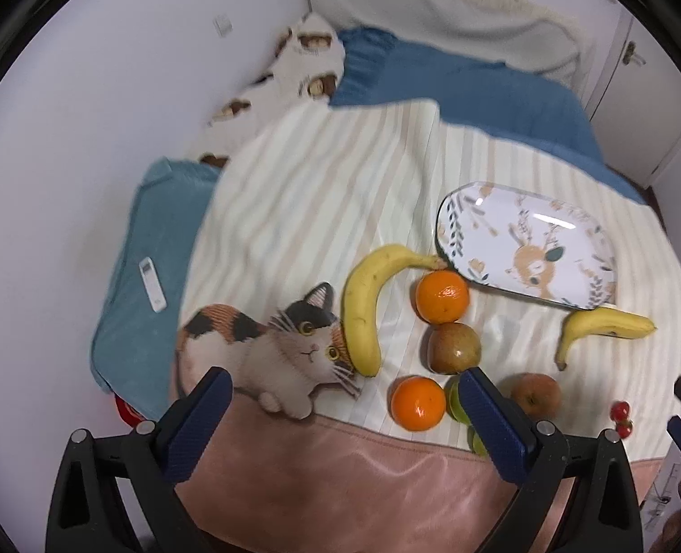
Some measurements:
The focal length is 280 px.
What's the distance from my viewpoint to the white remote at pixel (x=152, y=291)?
640 mm
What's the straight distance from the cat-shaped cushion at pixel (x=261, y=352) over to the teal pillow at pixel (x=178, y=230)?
570 mm
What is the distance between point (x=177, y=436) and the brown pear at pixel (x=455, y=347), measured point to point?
276 mm
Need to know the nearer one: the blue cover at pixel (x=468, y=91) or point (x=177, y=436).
point (x=177, y=436)
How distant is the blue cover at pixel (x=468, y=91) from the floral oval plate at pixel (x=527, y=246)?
969 mm
